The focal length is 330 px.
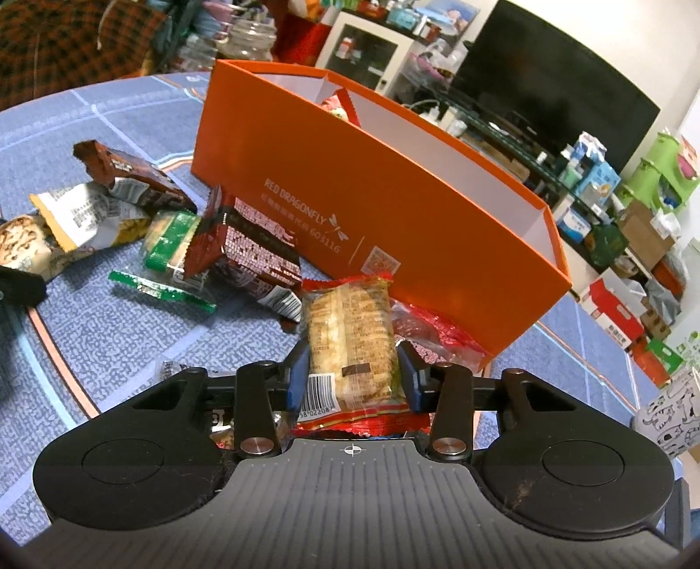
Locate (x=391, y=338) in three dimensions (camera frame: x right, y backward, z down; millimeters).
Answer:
(14, -137, 27)

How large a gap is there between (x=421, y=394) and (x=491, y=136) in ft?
5.08

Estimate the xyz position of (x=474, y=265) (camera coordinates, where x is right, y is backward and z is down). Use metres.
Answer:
(0.066, -0.179, -0.006)

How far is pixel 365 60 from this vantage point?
1.49 metres

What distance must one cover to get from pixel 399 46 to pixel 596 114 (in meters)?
1.05

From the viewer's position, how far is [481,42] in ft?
4.29

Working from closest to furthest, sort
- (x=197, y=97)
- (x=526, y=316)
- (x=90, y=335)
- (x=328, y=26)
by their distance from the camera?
1. (x=90, y=335)
2. (x=526, y=316)
3. (x=197, y=97)
4. (x=328, y=26)

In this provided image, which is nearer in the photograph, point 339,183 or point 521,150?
point 339,183

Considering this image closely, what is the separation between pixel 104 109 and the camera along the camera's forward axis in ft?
0.89

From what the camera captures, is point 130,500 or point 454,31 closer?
point 130,500

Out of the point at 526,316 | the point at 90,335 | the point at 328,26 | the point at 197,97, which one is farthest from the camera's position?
the point at 328,26

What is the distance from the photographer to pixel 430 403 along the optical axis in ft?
0.31

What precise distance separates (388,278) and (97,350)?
0.579 feet

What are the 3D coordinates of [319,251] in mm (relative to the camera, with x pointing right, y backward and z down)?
(-26, -223, -17)

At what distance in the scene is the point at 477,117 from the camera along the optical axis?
1.34 metres

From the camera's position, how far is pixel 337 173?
0.19 m

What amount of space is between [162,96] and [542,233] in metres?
0.50

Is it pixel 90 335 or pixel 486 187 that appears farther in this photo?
pixel 486 187

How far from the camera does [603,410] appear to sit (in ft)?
0.87

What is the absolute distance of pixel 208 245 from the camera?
0.15m

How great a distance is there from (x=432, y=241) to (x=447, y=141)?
17.5 cm

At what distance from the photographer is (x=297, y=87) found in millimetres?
297

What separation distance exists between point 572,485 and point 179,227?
21.2 cm
